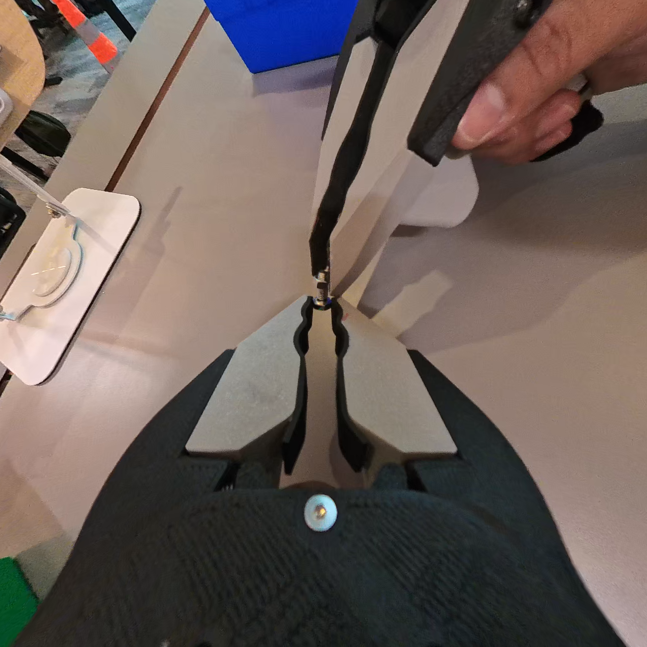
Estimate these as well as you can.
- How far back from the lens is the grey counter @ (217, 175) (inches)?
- 10.9 in
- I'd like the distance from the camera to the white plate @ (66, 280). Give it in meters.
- 0.300 m
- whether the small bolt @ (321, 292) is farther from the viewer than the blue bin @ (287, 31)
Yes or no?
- no
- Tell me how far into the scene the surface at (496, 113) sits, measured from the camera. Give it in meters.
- 0.089 m
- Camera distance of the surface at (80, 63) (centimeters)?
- 277.5 cm
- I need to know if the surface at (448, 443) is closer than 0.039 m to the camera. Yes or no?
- no
